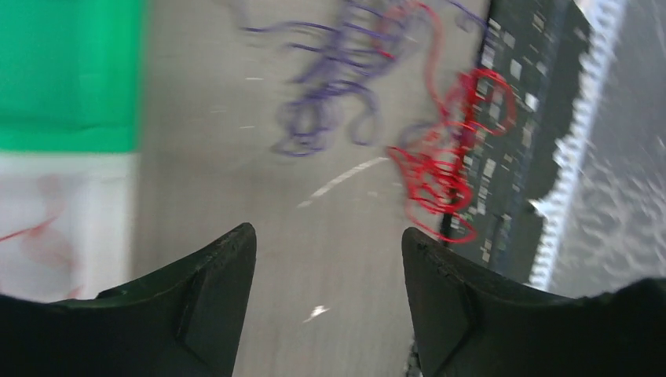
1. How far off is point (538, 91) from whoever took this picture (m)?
0.300 meters
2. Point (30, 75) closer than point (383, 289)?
yes
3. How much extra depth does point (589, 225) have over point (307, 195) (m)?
0.077 meters
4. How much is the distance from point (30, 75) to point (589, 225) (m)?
0.486 meters
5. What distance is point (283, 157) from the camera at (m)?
0.259 meters
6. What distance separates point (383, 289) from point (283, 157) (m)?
0.150 meters
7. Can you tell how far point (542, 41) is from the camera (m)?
0.290 meters
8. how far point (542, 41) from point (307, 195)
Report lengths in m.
0.242 meters
